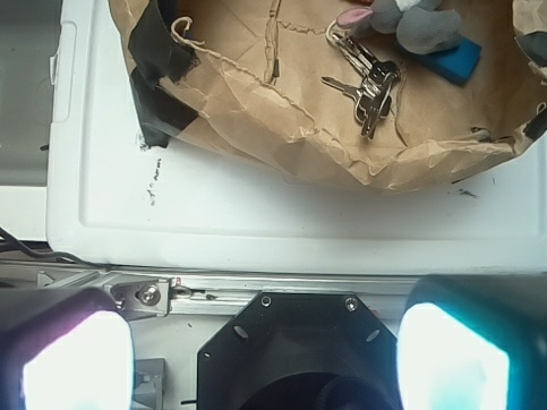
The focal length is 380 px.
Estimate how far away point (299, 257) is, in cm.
28.1
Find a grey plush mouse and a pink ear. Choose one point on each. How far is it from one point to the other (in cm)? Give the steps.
Grey plush mouse: pixel (403, 11), depth ≈ 24.7 cm
Pink ear: pixel (353, 17), depth ≈ 25.9 cm
Offset across the image ≈ 3.1 cm
Depth offset = 25.9 - 24.7 = 1.2 cm
Straight-line distance = √(offset across the image² + depth offset²) = √(3.1² + 1.2²) = 3.3 cm
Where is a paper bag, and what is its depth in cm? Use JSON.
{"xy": [222, 9], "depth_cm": 29.4}
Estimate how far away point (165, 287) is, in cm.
28.0
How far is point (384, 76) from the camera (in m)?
0.286
